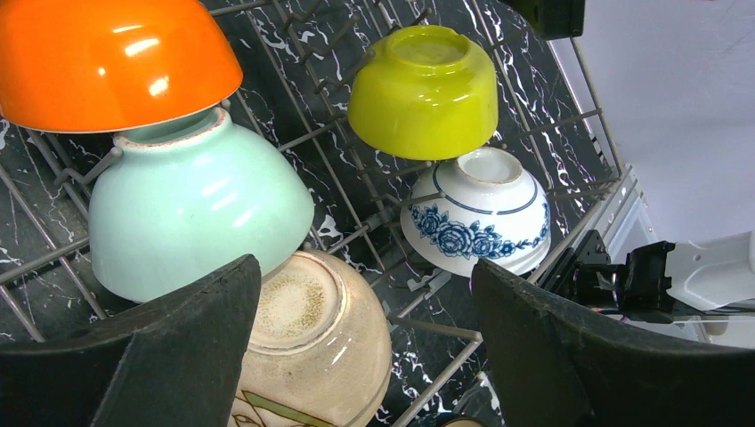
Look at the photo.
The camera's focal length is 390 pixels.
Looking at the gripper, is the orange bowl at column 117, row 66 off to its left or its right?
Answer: Hmm, left.
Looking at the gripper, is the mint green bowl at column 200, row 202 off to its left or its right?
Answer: Hmm, left.
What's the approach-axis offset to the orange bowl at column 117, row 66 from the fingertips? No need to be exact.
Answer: About 7 cm.
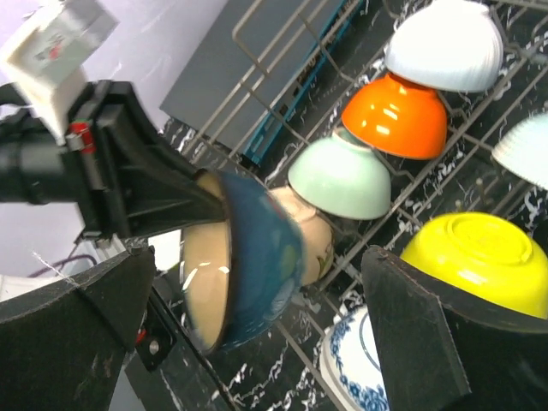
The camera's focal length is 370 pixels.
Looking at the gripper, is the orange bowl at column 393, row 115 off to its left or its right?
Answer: Hmm, right.
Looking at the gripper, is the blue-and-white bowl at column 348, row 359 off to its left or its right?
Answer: Hmm, right.
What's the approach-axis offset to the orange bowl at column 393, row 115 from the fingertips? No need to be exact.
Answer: About 22 cm.
